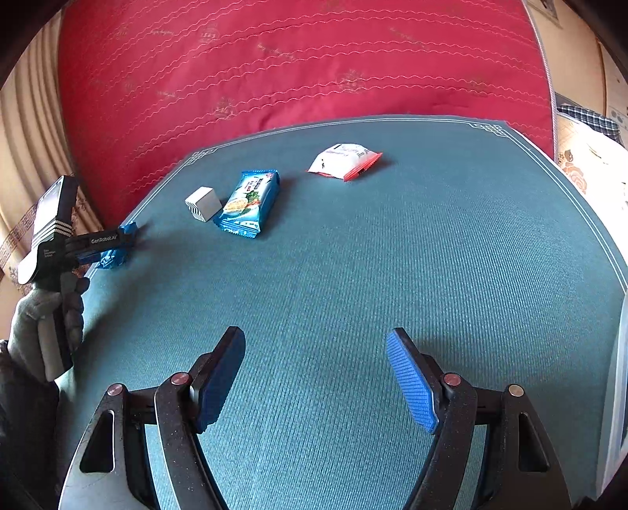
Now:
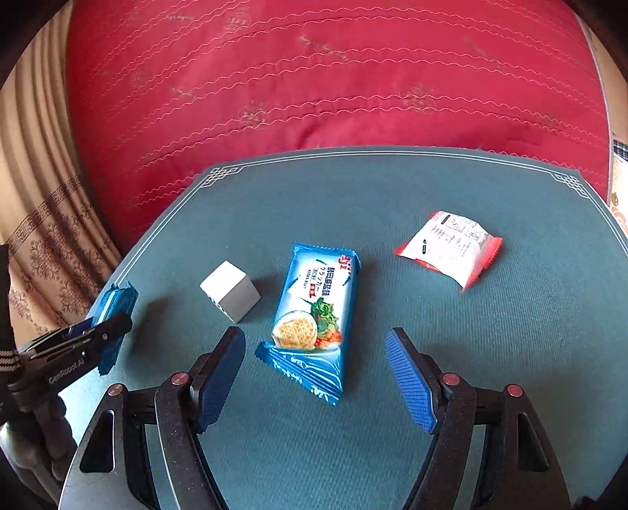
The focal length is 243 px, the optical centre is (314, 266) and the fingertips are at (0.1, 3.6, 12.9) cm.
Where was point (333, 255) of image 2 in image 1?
[263, 173]
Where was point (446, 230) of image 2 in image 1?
[336, 151]
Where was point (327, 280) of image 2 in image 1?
[257, 183]
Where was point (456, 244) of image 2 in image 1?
[340, 156]
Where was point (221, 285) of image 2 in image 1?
[196, 196]
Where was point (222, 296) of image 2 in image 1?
[196, 201]
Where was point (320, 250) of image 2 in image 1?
[257, 173]
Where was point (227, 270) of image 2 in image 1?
[200, 189]
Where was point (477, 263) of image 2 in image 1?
[356, 165]
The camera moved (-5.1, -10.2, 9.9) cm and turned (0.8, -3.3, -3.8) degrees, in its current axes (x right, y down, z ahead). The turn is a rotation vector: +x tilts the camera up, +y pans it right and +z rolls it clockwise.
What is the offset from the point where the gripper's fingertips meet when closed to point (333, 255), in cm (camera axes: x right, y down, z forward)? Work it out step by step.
Match in image 1: (263, 173)
Lens distortion: too large to triangulate
Depth ≈ 17.6 cm
Right of the camera = (x - centre x) · depth / focal length = (333 - 314) · 17.6 / 243 = 1.4 cm
Down from the camera = (y - centre y) · depth / focal length = (255 - 266) · 17.6 / 243 = -0.8 cm
From the fingertips = (right, down, depth) - fingertips = (1.4, -0.8, 17.6) - (0.1, 3.6, 12.9) = (1.3, -4.4, 4.7) cm
Would the fingertips close on that exact spot? no
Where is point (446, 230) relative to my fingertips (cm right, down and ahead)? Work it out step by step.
Match in image 1: (336, 151)
Lens distortion: too large to triangulate
Depth ≈ 16.4 cm
Right of the camera ≈ 10.1 cm
Down from the camera ≈ -2.7 cm
From the fingertips = (right, down, depth) - fingertips = (10.1, -2.7, 16.4) - (0.1, 3.6, 12.9) = (10.0, -6.3, 3.5) cm
Would the fingertips close on that exact spot? no
